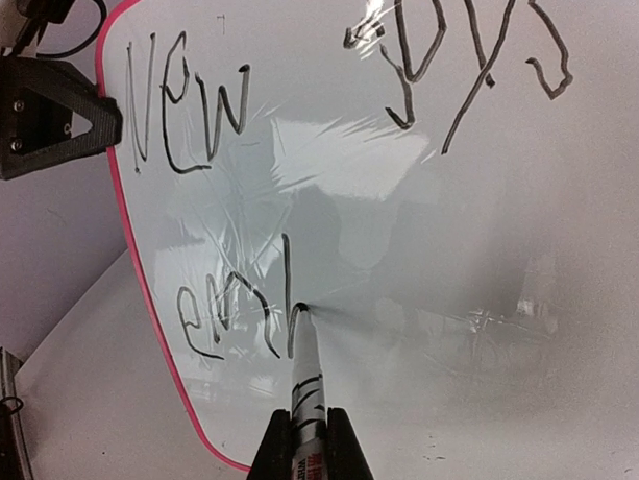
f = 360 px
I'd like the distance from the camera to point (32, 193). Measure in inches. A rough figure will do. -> 15 inches or so.
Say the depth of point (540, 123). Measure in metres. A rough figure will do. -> Approximately 0.10 metres.
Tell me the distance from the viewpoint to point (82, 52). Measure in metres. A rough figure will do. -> I'd estimate 0.36 metres.
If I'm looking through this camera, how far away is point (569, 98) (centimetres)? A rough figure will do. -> About 9 centimetres.
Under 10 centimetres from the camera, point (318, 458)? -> yes
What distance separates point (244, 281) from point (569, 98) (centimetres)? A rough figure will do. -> approx 15 centimetres
